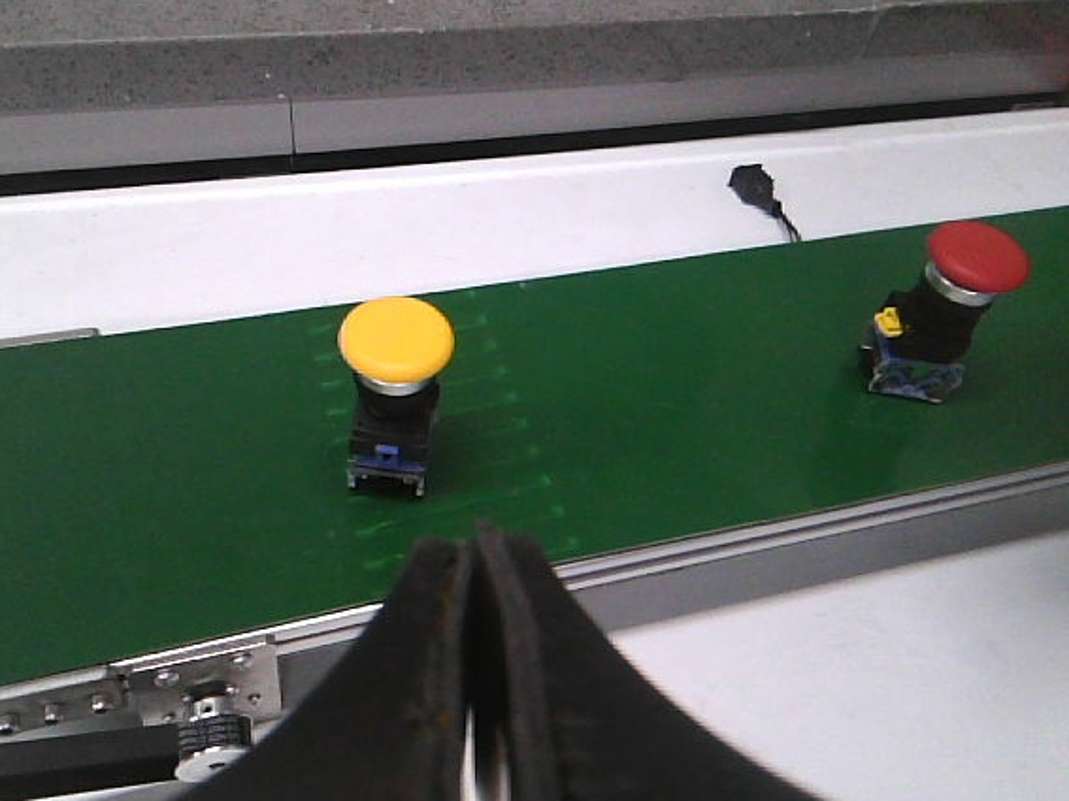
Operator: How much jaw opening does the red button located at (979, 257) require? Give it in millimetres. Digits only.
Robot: 34
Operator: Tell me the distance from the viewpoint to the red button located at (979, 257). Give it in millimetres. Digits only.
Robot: 328
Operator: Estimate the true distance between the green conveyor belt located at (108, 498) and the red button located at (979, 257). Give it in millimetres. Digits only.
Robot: 325
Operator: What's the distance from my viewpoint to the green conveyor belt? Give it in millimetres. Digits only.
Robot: 343
